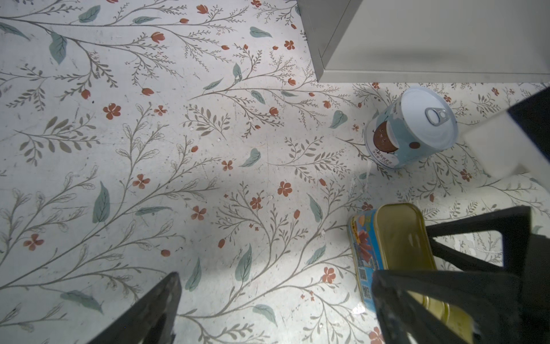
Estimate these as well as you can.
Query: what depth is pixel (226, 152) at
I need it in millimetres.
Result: 216 millimetres
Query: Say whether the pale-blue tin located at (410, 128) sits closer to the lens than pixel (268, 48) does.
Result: yes
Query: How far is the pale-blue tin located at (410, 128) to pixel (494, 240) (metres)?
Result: 0.211 metres
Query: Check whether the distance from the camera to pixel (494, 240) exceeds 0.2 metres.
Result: yes
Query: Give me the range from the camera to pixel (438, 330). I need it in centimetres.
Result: 6.1 centimetres
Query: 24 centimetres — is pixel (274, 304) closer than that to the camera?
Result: yes
